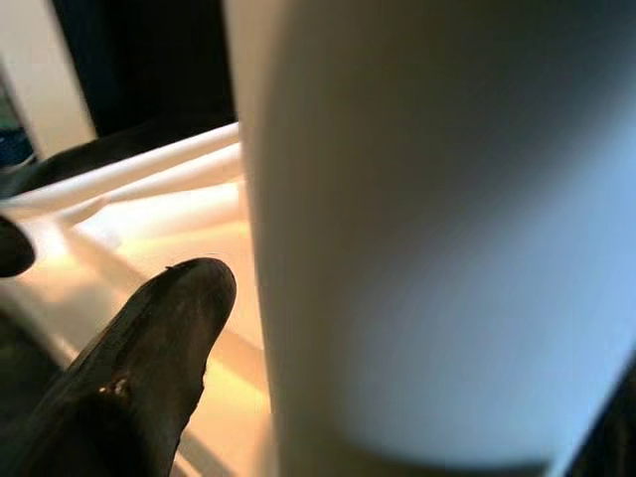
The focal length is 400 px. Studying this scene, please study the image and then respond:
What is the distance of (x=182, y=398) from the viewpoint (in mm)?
70

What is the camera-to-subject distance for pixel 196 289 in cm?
8.2

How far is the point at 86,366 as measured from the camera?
2.39 inches

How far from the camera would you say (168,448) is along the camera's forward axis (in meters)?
0.065

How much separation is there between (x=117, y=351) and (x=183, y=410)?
1.6cm

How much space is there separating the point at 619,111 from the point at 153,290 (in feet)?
0.290

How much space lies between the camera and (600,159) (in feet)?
0.219

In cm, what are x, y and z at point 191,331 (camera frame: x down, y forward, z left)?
(1.8, 7.5, 2.3)

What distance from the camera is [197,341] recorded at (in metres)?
0.077

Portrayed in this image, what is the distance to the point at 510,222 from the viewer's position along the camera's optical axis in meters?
0.063

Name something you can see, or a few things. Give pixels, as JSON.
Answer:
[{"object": "leg", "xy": [428, 228]}]

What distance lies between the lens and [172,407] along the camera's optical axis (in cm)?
6.7

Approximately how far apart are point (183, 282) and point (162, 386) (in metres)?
0.021

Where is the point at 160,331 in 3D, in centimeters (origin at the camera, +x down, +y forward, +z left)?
(1.6, 6.8, 2.6)

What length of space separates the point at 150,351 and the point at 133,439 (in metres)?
0.013
